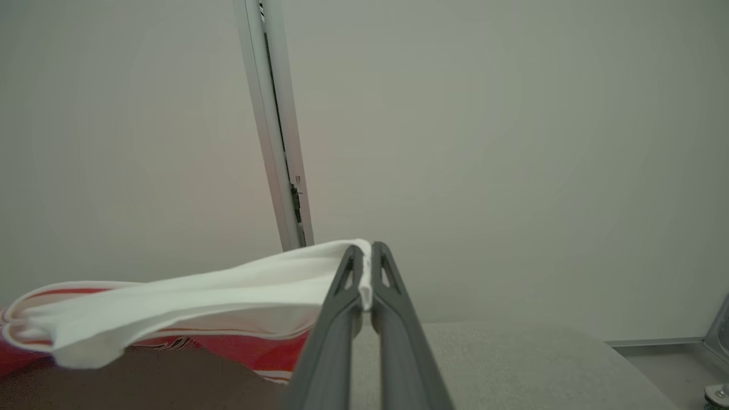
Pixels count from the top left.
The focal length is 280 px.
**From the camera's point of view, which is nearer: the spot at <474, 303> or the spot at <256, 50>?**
the spot at <256, 50>

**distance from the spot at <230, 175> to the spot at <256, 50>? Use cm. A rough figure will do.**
about 21 cm

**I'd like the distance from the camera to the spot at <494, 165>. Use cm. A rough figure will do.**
about 50 cm

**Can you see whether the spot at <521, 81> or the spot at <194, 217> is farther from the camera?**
the spot at <194, 217>

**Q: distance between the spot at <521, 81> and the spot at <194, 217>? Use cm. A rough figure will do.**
about 63 cm

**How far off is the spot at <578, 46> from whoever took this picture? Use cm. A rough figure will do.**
about 45 cm

